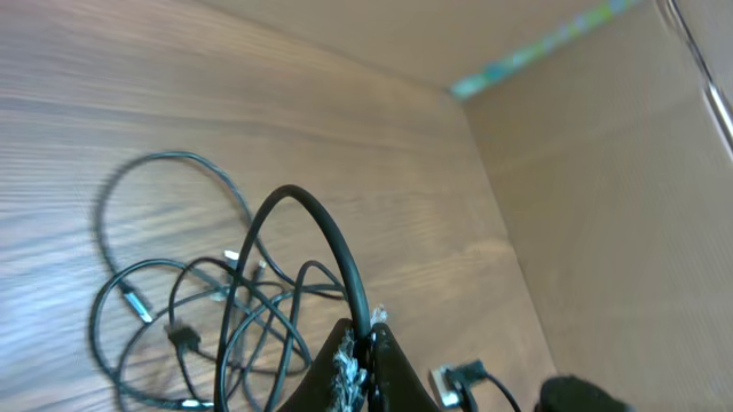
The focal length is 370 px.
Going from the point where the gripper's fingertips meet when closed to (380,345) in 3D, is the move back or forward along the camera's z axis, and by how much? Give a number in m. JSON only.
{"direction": "back", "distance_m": 0.019}

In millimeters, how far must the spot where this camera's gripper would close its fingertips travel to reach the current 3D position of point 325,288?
356

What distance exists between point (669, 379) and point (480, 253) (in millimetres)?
438

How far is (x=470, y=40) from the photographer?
72.7 centimetres

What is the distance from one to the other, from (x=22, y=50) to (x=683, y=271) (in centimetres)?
100.9

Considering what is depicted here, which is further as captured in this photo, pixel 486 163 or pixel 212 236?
pixel 486 163

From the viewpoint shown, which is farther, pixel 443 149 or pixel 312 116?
pixel 443 149

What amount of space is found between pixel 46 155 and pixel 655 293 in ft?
3.165

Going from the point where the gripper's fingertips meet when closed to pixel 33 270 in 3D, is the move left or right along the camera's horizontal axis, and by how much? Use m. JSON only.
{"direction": "left", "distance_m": 0.234}

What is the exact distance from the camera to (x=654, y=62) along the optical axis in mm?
726

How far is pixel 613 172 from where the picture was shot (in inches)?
30.53

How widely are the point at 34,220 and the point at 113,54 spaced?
175mm

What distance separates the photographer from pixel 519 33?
2.491ft

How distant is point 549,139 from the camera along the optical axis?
0.849 metres

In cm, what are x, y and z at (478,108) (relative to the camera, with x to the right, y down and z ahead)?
(28.3, -25.4, 95.2)

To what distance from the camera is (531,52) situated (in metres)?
0.866

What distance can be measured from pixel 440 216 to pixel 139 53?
1.705ft

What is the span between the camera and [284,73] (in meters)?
0.515

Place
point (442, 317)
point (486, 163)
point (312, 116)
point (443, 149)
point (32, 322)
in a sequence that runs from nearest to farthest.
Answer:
point (32, 322) < point (312, 116) < point (442, 317) < point (443, 149) < point (486, 163)

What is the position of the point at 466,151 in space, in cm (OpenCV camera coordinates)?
(23.7, -13.3, 89.2)

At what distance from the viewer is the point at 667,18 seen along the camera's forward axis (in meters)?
0.713

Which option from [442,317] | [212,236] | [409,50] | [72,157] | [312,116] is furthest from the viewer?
[409,50]

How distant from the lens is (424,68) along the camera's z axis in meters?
0.776

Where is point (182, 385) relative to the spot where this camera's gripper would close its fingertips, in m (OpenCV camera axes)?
(-0.151, 0.112, 0.207)

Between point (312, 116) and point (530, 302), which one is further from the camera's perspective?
point (530, 302)

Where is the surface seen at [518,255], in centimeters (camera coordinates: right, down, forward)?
(36.7, 11.8, 90.4)

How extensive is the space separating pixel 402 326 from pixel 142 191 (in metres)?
0.363
